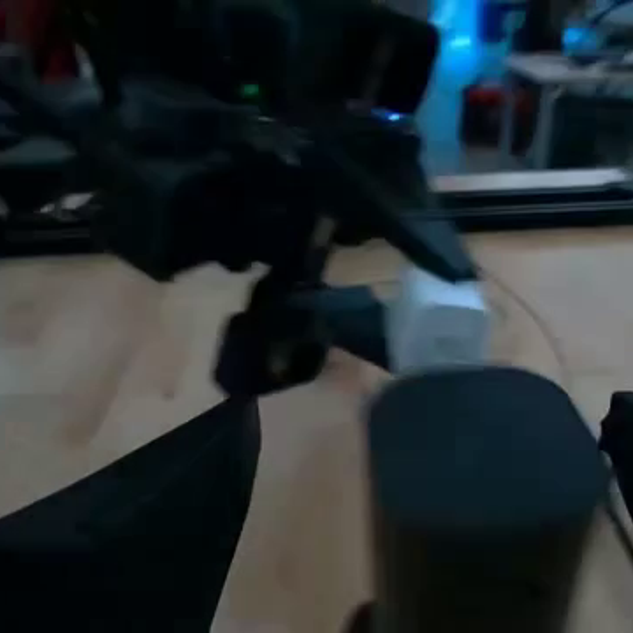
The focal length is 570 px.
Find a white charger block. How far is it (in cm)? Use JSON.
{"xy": [438, 326], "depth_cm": 19.6}
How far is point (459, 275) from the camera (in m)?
0.203
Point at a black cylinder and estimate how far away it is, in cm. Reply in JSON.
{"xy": [486, 459], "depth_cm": 13.0}
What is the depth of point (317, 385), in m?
0.395
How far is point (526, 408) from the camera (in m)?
0.145
